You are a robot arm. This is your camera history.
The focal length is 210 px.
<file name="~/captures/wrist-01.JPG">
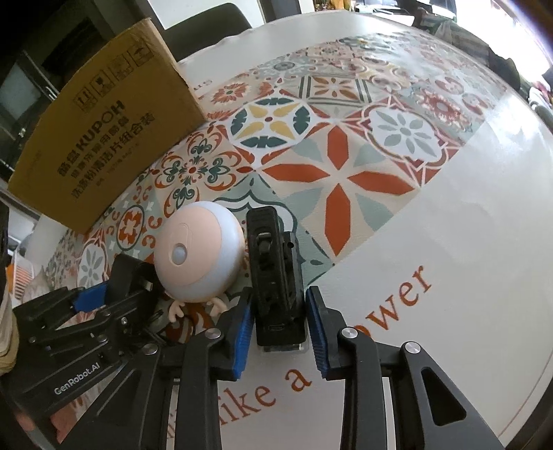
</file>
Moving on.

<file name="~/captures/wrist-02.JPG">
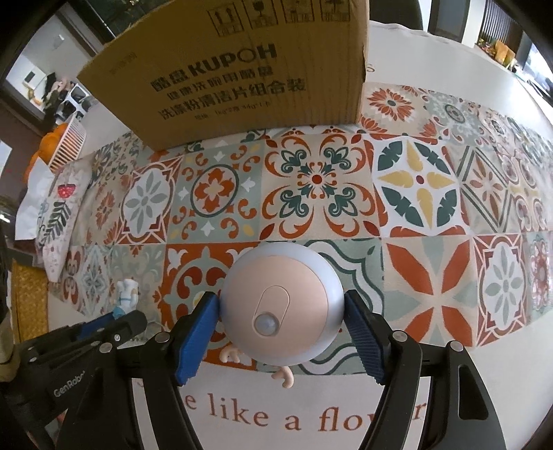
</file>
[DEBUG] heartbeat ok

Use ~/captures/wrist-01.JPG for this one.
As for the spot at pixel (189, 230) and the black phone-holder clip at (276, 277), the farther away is the spot at pixel (189, 230).
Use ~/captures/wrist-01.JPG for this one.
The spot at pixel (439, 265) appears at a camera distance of 11.6 cm.
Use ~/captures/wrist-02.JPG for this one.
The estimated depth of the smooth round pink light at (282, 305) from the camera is 9.9 cm.
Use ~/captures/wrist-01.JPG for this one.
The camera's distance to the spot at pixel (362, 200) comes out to 14.3 cm.
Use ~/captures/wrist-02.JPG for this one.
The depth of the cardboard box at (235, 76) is 12.0 cm.
